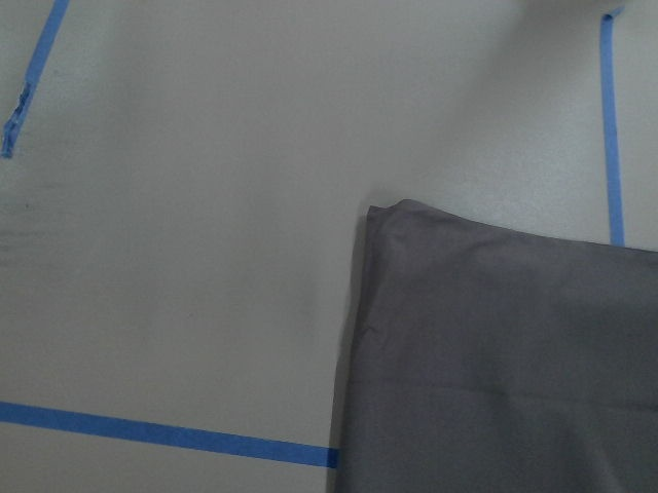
- For this image, determine the depth of the surface at (601, 276). Report lengths in centimeters.
- 31.1cm.
- For this image, determine the depth of the surface at (552, 200). Report lengths in centimeters.
- 32.5cm.
- For this image, determine the depth of the surface at (515, 67). Report lengths in centimeters.
- 35.5cm.
